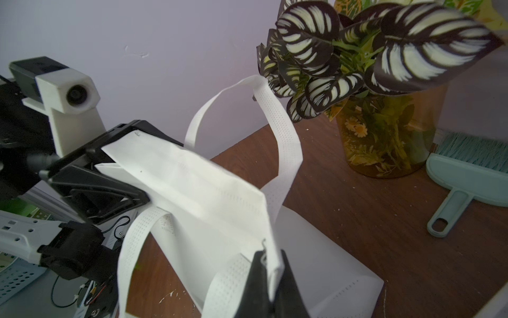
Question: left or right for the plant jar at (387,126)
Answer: right

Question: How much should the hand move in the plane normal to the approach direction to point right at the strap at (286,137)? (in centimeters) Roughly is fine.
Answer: 2 right, 3 up

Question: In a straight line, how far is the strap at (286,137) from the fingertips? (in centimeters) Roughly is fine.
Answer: 11

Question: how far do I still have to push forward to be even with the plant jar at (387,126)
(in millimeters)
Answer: 198

